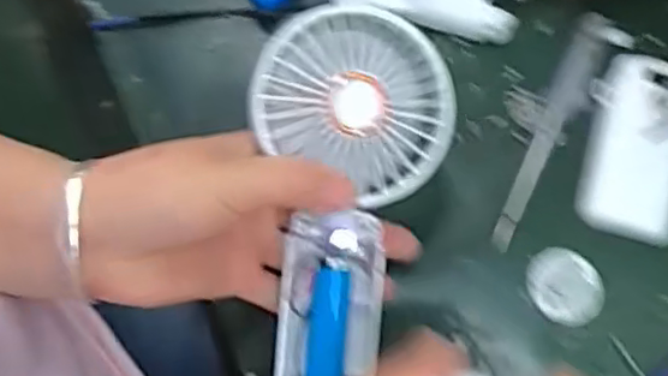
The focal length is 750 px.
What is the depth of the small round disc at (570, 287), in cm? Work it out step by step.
Endpoints: (564, 247), (564, 326)
Actual span ≈ 3.9 cm
Span in pixels = 326 − 247 = 79 px
Distance from the camera = focal length × actual span / span in pixels = 750 × 3.9 / 79 = 37.0 cm
